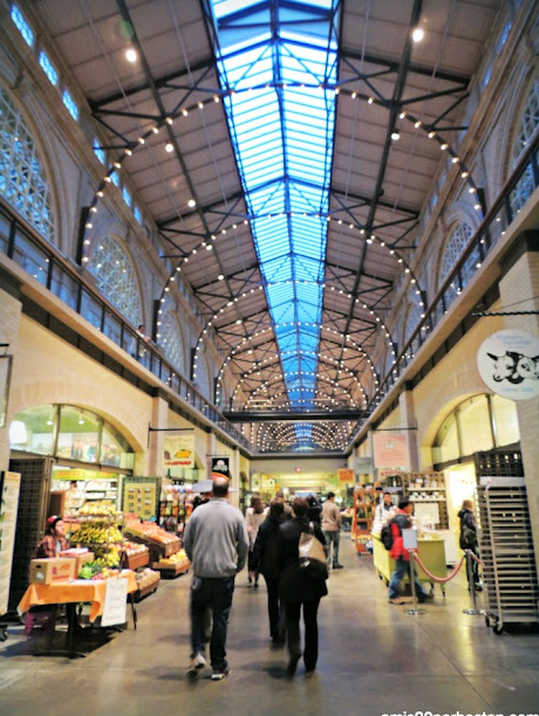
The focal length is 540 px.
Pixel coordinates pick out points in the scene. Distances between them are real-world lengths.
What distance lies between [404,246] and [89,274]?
1263 cm

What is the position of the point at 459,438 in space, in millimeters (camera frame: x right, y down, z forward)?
(5177, 2183, 14605)

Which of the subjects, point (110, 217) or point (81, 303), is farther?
point (110, 217)

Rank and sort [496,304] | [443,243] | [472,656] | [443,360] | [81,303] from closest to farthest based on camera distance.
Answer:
[472,656]
[496,304]
[81,303]
[443,360]
[443,243]

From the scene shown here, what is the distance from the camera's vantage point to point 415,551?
29.6 ft

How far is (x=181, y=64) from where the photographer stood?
14065mm

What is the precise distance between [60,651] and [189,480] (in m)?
18.3

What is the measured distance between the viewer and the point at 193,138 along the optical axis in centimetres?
1672

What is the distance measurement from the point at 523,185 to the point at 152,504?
11559 millimetres

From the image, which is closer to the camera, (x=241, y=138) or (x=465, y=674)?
(x=465, y=674)

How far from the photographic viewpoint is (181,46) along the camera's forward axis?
13472 millimetres

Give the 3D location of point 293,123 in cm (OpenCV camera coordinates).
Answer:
(80, -784, 1782)

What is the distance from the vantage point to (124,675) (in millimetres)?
5120

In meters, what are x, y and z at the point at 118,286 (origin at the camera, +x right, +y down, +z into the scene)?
(-4.73, -2.26, 16.77)

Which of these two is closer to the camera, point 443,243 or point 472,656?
point 472,656

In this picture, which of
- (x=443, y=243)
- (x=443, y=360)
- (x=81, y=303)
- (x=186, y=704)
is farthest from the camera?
(x=443, y=243)

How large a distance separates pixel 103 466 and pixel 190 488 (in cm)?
439

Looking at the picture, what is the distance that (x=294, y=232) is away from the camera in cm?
2473

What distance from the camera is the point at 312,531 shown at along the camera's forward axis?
5856 millimetres

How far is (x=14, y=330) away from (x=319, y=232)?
56.2 ft

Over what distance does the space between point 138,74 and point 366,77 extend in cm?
577

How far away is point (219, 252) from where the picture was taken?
2357 centimetres

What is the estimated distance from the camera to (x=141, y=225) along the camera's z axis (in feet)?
60.2
